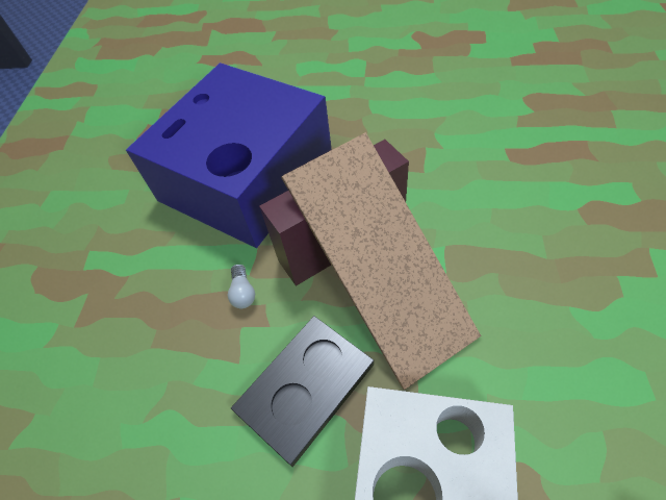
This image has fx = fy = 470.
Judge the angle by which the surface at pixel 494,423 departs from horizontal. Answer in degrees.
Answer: 0
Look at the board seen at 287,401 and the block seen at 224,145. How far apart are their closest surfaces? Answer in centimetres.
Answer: 10.1
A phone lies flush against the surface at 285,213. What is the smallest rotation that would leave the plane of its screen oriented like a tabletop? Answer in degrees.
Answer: 0
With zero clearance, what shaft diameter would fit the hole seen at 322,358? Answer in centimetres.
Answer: 3.3
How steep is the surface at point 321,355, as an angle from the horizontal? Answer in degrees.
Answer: 0
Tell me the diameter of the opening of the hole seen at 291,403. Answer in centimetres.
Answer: 3.3
